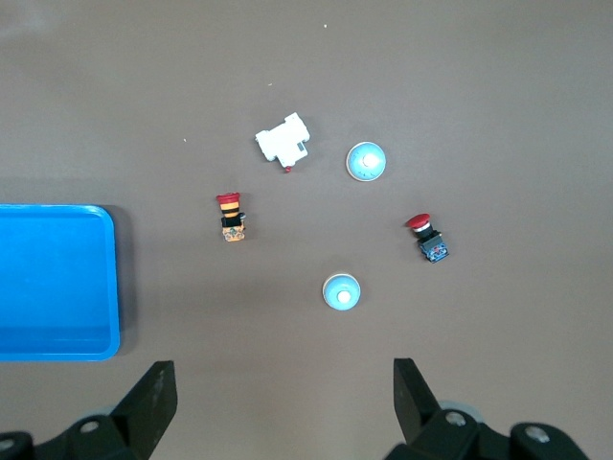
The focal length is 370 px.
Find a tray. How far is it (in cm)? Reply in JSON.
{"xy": [58, 268], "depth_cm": 62.8}
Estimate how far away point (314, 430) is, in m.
0.677
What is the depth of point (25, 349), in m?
0.627
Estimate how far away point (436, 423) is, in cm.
10.4
